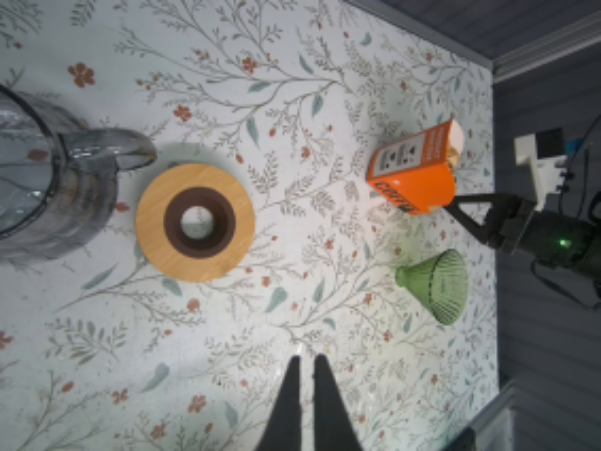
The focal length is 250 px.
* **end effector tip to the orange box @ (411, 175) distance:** 27.6 cm.
